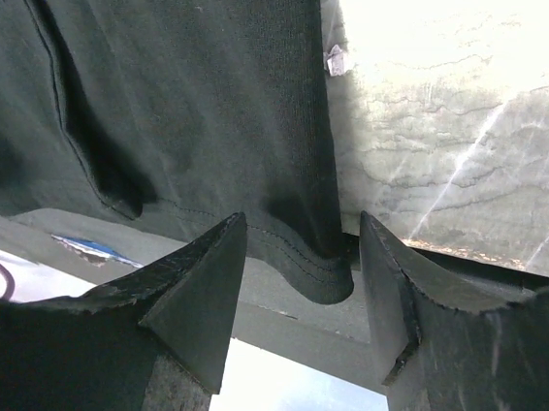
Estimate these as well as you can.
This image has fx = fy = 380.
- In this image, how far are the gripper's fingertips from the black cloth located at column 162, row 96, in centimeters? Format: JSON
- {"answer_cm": 7.5}
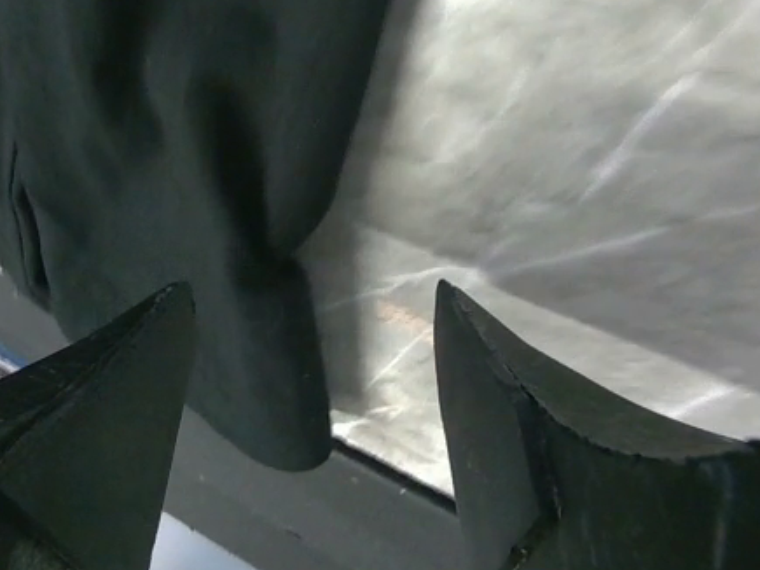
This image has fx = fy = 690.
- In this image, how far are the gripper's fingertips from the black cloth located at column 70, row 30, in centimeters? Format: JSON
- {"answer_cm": 8.3}
